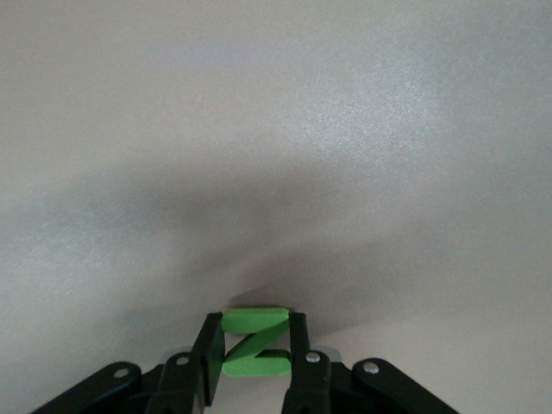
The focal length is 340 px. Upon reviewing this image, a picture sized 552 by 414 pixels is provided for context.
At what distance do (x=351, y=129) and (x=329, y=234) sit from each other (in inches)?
1.96

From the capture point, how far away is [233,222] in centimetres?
16.0

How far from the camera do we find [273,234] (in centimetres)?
16.0

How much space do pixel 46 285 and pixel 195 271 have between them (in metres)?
0.076

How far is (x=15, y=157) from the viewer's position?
0.159 metres

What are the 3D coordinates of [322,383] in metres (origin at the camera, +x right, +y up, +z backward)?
(0.013, -0.053, -0.100)

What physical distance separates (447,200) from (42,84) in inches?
7.77

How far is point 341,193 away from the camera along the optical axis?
157 mm

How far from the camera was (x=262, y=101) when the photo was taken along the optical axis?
153 mm

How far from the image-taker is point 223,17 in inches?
5.87

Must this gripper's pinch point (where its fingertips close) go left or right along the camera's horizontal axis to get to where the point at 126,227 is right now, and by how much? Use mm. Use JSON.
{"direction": "left", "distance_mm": 63}

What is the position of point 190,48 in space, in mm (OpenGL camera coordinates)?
(-40, 73, -151)

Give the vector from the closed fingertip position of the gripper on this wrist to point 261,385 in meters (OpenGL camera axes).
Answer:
(0.003, -0.031, -0.006)

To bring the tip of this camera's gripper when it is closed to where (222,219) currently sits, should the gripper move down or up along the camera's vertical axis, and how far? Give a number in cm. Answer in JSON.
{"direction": "up", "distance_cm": 5.4}

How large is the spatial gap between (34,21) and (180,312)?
152 millimetres

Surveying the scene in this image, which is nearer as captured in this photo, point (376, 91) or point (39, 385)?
point (376, 91)

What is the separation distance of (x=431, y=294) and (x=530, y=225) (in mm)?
56

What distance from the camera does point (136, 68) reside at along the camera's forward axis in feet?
0.501

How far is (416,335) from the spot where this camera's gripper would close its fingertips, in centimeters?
8.0

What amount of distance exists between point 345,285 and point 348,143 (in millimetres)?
68

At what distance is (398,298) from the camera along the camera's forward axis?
0.163 metres

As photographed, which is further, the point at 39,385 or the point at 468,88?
the point at 39,385

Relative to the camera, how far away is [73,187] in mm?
160

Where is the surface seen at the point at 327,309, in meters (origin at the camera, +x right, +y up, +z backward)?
(0.024, -0.050, -0.164)
